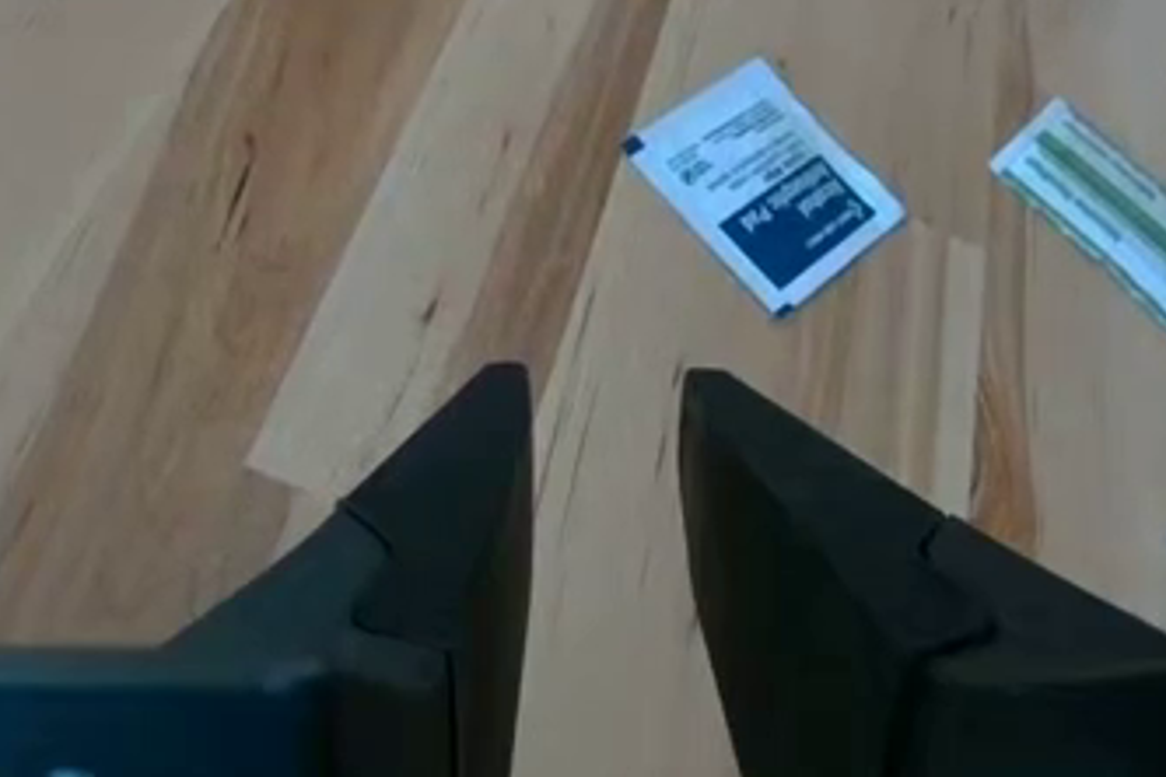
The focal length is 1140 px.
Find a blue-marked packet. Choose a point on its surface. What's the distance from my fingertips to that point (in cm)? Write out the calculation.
Where the fingertips would meet: at (627, 429), depth ~ 11.0 cm
Blue-marked packet: at (744, 162), depth ~ 25.3 cm
Ahead = object depth - fingertip depth = 25.3 - 11.0 = 14.3 cm
Right of the fingertips ~ 3.9 cm
Down from the fingertips ~ -3.4 cm
Distance = sqrt(ahead**2 + right**2 + down**2) = sqrt(14.3**2 + 3.9**2 + (-3.4)**2) = 15.2 cm
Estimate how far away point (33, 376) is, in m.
0.184
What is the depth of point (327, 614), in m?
0.060
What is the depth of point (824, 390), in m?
0.227
